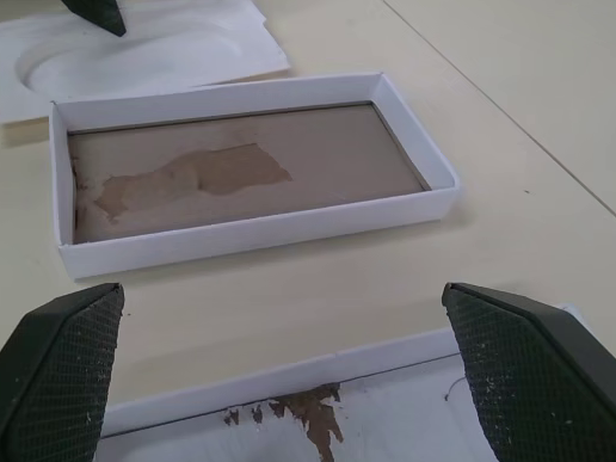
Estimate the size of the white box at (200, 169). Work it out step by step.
Actual span ~ 19.1 cm
Endpoints: (53, 193), (426, 133)
Apparent span = sqrt((426 - 53)**2 + (193 - 133)**2) = 378 px
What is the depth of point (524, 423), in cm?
7.3
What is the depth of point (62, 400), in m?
0.069
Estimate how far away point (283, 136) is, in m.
0.266
